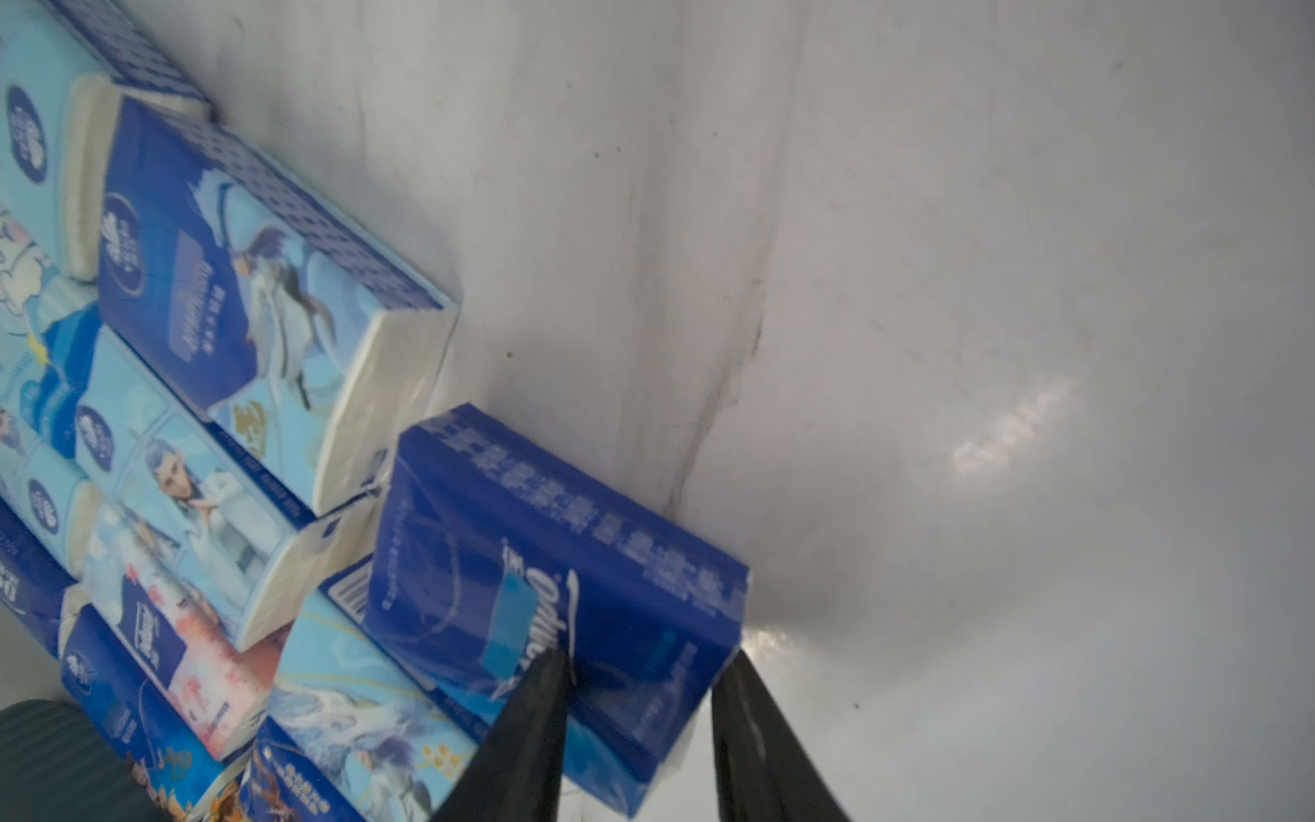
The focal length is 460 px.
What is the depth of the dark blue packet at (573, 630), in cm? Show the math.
Real span ≈ 6.9 cm
Edge pixels: (382, 519), (700, 703)
Span in the image = √((700 − 382)² + (703 − 519)²) = 367 px
Distance from the camera = focal length × real span ÷ span in the image = 460 × 6.9 ÷ 367 = 8.6 cm
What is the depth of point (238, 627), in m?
0.12
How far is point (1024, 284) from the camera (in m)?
0.07
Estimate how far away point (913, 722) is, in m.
0.10
